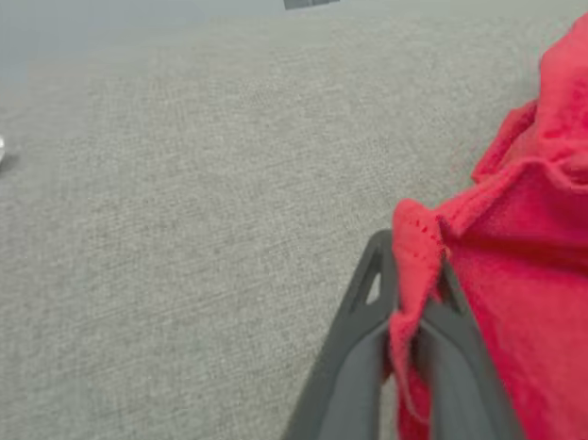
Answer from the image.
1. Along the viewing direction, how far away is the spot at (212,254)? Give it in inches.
6.8 in
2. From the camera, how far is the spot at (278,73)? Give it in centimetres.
25.3 cm
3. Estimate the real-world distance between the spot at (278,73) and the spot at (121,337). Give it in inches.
6.2 in
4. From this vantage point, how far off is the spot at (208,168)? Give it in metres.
0.206 m
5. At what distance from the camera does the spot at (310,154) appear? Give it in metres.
0.202 m
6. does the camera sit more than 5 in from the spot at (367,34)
yes
